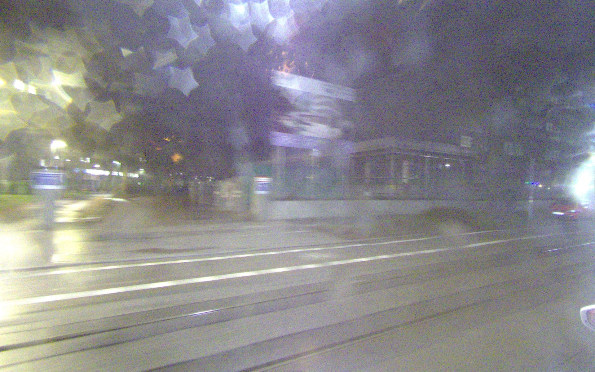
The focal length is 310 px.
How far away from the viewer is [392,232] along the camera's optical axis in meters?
11.3

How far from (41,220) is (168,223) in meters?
3.73

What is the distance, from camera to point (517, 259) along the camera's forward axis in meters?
6.67

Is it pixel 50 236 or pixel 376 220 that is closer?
pixel 50 236

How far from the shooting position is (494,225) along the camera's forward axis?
14106mm

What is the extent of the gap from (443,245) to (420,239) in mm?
1294

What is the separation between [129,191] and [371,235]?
110 ft

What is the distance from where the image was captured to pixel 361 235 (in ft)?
35.3

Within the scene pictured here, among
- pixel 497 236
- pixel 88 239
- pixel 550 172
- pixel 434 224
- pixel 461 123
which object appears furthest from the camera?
pixel 550 172

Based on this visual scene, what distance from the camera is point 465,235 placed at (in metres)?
10.5

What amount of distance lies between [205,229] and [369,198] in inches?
380

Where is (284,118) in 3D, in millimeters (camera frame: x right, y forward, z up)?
(-725, 14899, 3255)

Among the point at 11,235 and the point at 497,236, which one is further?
the point at 497,236

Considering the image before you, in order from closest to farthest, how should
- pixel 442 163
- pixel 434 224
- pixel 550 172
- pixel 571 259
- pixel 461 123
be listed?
pixel 571 259
pixel 434 224
pixel 461 123
pixel 442 163
pixel 550 172

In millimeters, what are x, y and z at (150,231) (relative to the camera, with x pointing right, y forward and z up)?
(-4852, 9885, -1334)

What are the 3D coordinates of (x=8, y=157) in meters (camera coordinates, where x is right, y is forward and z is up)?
(-48.06, 50.33, 4.83)

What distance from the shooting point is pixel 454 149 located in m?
31.1

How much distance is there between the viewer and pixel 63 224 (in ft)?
33.2

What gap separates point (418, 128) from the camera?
98.6 ft

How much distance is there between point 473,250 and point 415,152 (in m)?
20.5

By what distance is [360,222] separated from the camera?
12.8 m

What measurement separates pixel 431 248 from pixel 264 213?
7598 millimetres

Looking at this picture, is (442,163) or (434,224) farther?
(442,163)
